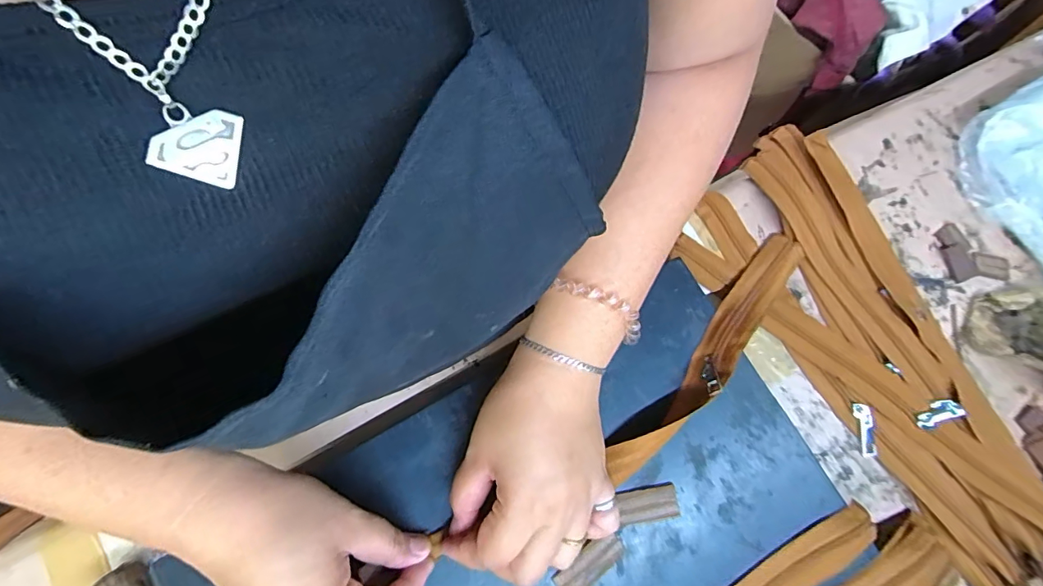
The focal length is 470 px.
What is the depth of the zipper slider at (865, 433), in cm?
35.7
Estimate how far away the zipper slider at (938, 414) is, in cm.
35.5
